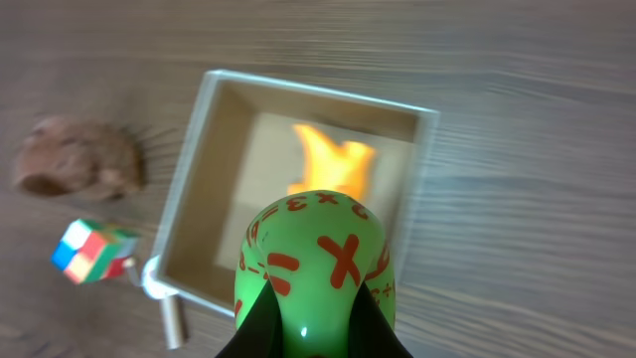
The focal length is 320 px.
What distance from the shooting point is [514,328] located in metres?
0.290

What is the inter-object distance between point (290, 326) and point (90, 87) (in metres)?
0.504

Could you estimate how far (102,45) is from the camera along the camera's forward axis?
44.5 cm

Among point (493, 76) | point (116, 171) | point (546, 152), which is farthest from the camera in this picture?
point (116, 171)

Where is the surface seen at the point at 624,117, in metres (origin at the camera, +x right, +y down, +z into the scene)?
(0.285, -0.055, 0.294)

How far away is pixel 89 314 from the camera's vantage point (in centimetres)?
38.8

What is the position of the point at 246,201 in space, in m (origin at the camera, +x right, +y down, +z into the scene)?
(-0.077, 0.027, 0.364)

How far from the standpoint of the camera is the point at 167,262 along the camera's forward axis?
27.5 cm

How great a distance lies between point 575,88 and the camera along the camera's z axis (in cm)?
30.7

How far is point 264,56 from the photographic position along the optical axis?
1.268 ft

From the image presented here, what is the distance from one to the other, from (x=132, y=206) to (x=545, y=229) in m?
0.450

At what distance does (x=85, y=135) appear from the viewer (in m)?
0.330

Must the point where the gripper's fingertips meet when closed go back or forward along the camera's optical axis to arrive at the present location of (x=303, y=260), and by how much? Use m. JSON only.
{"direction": "back", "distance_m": 0.020}

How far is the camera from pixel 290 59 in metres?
0.378

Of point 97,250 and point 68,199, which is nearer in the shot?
point 97,250

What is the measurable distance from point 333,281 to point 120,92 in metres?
0.462

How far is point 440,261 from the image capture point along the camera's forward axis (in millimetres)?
311

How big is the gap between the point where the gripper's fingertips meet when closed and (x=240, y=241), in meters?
0.278

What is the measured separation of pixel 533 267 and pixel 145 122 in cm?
45.9

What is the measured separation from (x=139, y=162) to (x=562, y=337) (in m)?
0.482

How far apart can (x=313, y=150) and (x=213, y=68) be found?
0.198 m

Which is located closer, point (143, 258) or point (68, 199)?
point (143, 258)

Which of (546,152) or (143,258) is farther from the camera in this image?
(143,258)

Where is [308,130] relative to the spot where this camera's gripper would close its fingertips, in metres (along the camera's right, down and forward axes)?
(-0.006, -0.077, 0.199)

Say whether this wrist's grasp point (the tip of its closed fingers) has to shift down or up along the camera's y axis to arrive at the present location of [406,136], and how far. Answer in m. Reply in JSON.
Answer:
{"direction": "up", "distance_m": 0.075}

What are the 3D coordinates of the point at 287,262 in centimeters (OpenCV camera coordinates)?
(-0.6, 2.0, 7.6)

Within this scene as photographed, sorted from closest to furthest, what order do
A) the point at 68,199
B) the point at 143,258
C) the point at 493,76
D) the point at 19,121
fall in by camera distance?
the point at 493,76 → the point at 143,258 → the point at 68,199 → the point at 19,121
